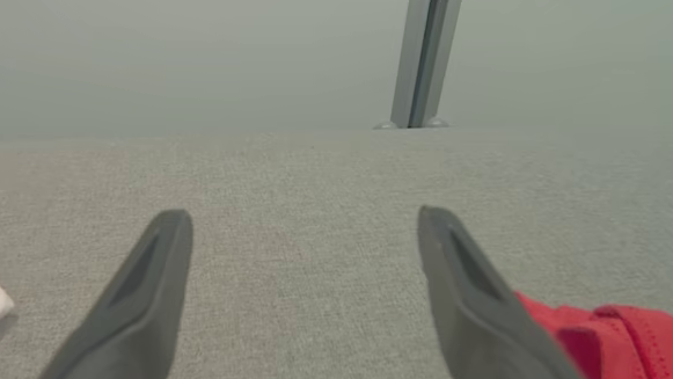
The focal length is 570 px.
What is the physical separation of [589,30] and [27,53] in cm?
69.3

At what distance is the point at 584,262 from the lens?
29.8cm

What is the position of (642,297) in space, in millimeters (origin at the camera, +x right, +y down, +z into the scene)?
(148, 52, 278)

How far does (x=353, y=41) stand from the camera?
68.4cm

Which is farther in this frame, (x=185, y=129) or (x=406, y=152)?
(x=185, y=129)

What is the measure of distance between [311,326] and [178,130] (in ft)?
1.629

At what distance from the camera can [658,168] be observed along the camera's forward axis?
0.414m

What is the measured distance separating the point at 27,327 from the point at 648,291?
28.5 cm

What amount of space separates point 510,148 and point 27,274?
1.068 feet

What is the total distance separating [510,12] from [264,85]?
325mm

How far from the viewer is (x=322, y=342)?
0.234m

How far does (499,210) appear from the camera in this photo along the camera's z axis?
0.335 m

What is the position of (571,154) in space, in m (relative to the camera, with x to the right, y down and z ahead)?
(0.173, -0.026, 0.423)

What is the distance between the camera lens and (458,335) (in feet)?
0.273

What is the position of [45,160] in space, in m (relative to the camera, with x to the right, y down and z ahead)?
(-0.186, -0.019, 0.355)

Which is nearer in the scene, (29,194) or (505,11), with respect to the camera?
(29,194)

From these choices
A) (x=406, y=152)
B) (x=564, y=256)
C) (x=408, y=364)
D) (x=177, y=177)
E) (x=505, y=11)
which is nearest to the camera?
(x=408, y=364)

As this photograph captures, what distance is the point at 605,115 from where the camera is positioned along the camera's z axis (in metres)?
0.842

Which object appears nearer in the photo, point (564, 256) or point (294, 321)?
point (294, 321)

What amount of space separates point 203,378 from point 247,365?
0.058 ft

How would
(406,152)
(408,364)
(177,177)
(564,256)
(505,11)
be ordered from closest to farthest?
(408,364) < (564,256) < (177,177) < (406,152) < (505,11)

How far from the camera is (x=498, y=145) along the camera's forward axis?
1.395 ft

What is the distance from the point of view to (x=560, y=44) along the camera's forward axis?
0.764m
